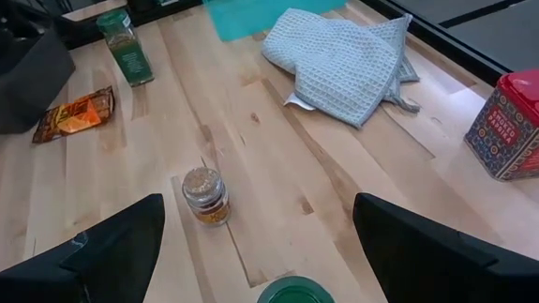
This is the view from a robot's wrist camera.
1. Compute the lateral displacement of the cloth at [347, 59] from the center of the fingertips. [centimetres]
right 13.4cm
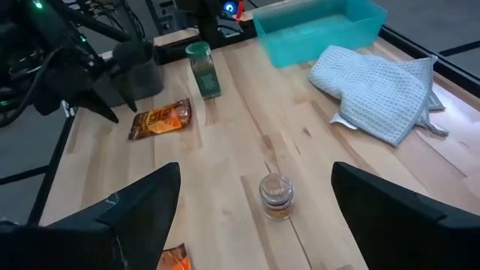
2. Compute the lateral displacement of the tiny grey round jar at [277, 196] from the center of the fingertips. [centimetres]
right 3.2cm
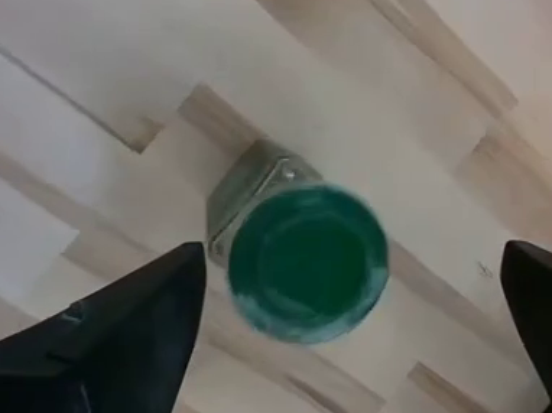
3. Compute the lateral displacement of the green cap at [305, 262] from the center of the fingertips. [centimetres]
left 1.5cm
